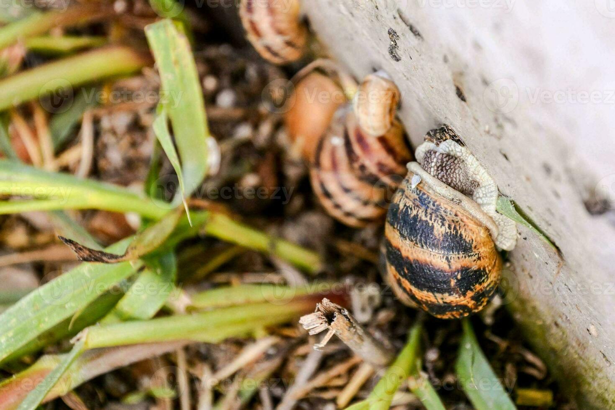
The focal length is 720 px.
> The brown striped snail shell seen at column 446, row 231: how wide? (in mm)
29
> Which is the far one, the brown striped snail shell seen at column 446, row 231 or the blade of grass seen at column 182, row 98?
blade of grass
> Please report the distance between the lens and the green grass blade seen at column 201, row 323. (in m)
0.18
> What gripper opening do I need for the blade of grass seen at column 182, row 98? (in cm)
1
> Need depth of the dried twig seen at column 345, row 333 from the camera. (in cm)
16
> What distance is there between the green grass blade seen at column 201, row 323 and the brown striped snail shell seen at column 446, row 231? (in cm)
6
